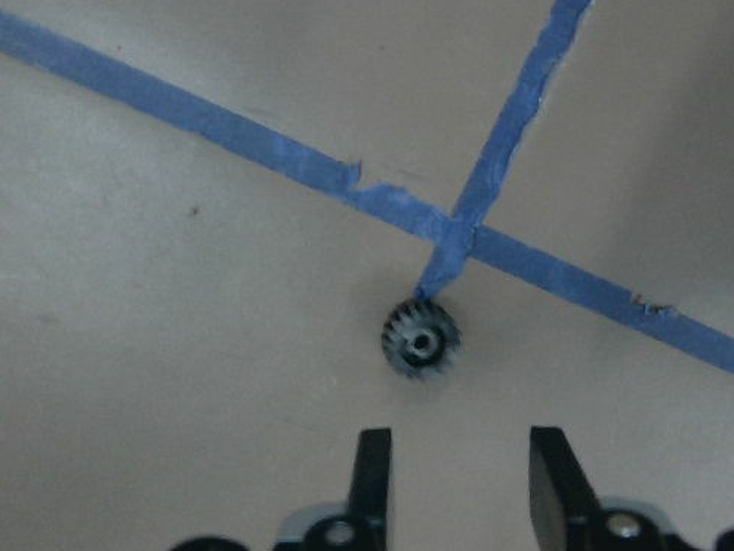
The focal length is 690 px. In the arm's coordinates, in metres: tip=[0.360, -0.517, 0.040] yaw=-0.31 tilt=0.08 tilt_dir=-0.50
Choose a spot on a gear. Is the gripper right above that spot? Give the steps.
Gear: at (422, 334)
Going straight down, the gripper lands at: (437, 395)
Gap right in the picture ≈ -0.005 m
Gap up in the picture ≈ 0.022 m
Picture right, in the arm's axes = (cos(yaw), sin(yaw)) = (cos(-0.31), sin(-0.31)) = (0.952, -0.305)
Picture up, in the arm's axes = (-sin(yaw), cos(yaw)) = (0.305, 0.952)
Move = gap right × picture right + gap up × picture up = -0.005 × (0.952, -0.305) + 0.022 × (0.305, 0.952) = (0.002, 0.022) m
Target = tip + move = (0.360, -0.517) + (0.002, 0.022) = (0.362, -0.495) m
Distance to move = √(0.002² + 0.022²) = 0.022 m
Lined up (within 0.02 m)? 0.022 ≥ 0.02, so no
